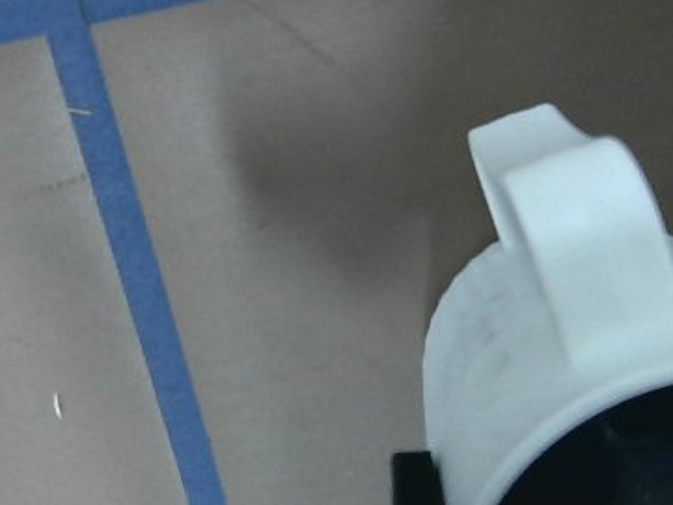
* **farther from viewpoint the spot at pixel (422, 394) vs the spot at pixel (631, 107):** The spot at pixel (422, 394).
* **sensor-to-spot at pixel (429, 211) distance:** 20.7 centimetres.
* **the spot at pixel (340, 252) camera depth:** 21.2 centimetres.
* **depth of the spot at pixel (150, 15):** 19.1 centimetres.
